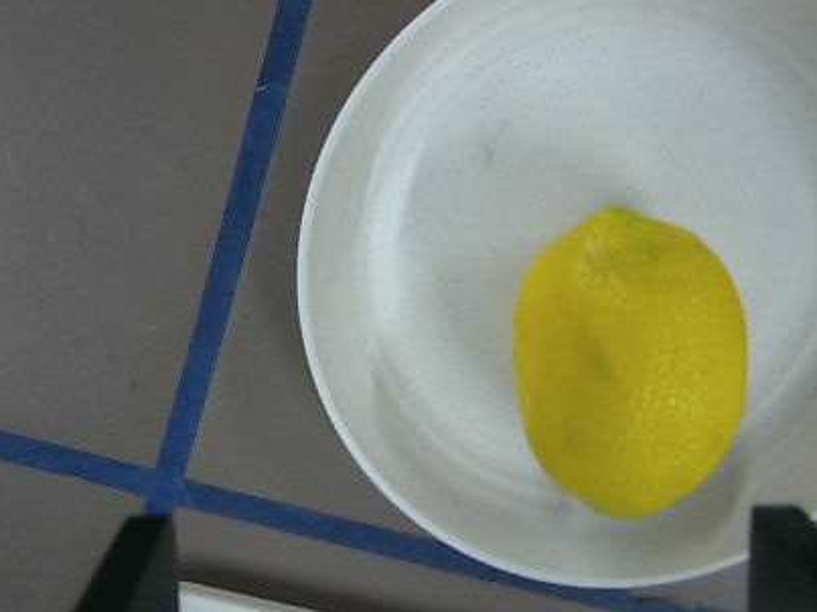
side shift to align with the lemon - right 50 mm
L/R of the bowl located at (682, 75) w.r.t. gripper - right
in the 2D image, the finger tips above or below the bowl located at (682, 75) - below
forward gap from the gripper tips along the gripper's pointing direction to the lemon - 84 mm
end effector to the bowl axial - 141 mm
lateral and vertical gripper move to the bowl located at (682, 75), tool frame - right 79 mm, up 79 mm
